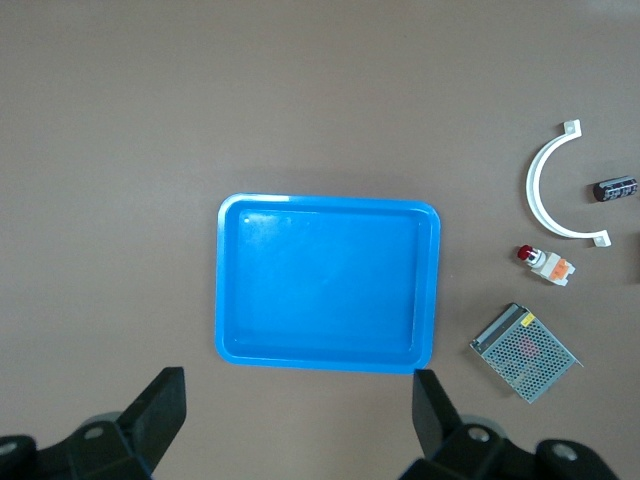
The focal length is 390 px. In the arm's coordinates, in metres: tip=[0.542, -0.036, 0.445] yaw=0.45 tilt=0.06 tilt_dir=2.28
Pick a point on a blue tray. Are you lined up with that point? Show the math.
Blue tray: at (325, 284)
Spot straight below the gripper: (322, 275)
Error right in the picture ≈ 0.006 m
Error up in the picture ≈ -0.014 m
Picture right, in the arm's axes = (cos(yaw), sin(yaw)) = (cos(0.45), sin(0.45)) = (0.900, 0.435)
Picture up, in the arm's axes = (-sin(yaw), cos(yaw)) = (-0.435, 0.900)
Move = error right × picture right + error up × picture up = 0.006 × (0.900, 0.435) + (-0.014) × (-0.435, 0.900) = (0.011, -0.010) m
Goal = tip + move = (0.542, -0.036) + (0.011, -0.010) = (0.553, -0.046) m
Length of the move = √(0.011² + (-0.010)²) = 0.015 m
Lined up (within 0.02 m)? 0.015 < 0.02, so yes
